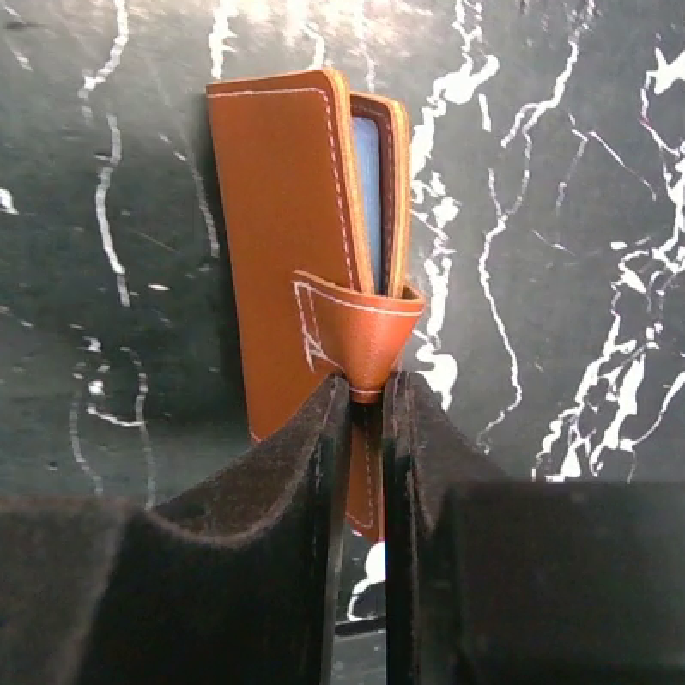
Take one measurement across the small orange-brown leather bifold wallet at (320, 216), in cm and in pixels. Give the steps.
True size ≈ 6.0 cm
Edge pixels: (302, 73), (341, 371)
Size in the image = √((341 - 302)² + (371 - 73)²) = 301 px
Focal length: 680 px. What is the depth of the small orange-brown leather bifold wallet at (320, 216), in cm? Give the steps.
Distance from the camera = focal length × true size / size in the image = 680 × 6.0 / 301 = 13.6 cm
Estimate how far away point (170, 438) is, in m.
0.22
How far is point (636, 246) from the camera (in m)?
0.26
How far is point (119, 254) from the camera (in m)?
0.20
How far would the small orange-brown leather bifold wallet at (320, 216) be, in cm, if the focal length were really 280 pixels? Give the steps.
Distance from the camera = focal length × true size / size in the image = 280 × 6.0 / 301 = 5.6 cm
